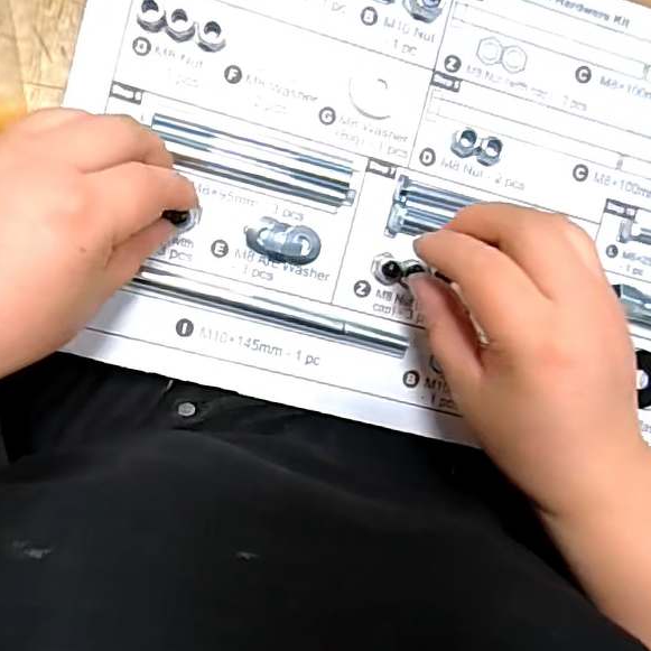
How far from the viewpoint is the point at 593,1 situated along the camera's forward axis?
321mm

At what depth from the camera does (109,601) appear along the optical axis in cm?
17.0

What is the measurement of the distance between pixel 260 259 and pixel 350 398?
8.4 cm

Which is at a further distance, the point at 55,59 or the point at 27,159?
the point at 55,59

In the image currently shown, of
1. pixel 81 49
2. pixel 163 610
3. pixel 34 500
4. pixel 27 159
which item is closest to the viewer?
pixel 163 610

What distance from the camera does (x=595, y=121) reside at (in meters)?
0.33

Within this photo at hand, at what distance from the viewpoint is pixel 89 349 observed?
1.010 feet

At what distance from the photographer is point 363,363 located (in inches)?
12.92

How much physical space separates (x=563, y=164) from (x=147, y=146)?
207 millimetres

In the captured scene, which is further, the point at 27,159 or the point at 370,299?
the point at 370,299

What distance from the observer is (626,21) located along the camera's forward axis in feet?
1.06

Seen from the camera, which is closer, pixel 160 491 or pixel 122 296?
pixel 160 491

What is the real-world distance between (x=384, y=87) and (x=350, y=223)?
69 millimetres

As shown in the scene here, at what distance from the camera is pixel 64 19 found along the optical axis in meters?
0.30

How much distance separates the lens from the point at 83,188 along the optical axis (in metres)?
0.22

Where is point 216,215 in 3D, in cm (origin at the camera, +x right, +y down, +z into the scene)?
(-5.3, -5.3, 31.1)

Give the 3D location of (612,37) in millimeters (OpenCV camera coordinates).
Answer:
(148, -148, 324)

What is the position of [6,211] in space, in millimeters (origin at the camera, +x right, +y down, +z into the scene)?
(-107, -38, 216)

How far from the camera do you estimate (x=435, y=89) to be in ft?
1.04

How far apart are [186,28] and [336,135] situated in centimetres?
8.5

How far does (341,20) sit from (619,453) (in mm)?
232

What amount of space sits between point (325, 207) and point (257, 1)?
0.10 metres

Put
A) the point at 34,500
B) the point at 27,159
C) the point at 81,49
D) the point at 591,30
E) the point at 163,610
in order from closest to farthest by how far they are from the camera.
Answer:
the point at 163,610
the point at 34,500
the point at 27,159
the point at 81,49
the point at 591,30
